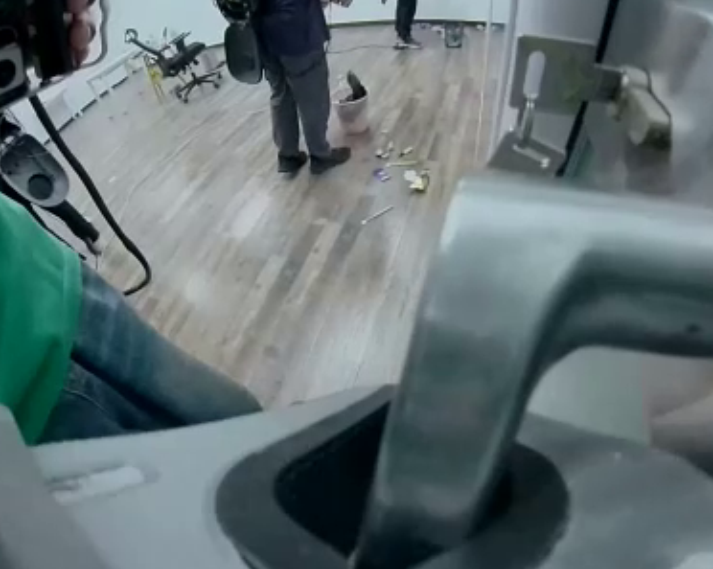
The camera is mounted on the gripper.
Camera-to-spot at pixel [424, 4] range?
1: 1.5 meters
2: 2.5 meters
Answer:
2
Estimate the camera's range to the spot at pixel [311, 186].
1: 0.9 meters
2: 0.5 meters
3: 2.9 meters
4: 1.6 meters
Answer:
4
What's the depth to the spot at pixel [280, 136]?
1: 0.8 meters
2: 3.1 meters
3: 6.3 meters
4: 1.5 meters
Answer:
4
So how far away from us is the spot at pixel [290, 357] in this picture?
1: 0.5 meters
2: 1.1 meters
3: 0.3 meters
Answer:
2
